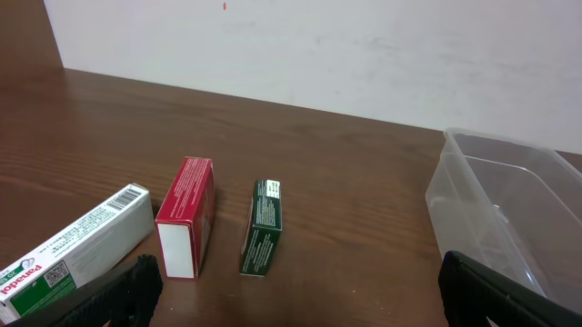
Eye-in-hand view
The container @ (504,193) closer than 8 in to the fingertips?
=> nope
Is the white box @ (82,252) less than 3 in away from the gripper tips or not?
=> nope
To grab the red box @ (185,219), do I steer left or right?
=> left
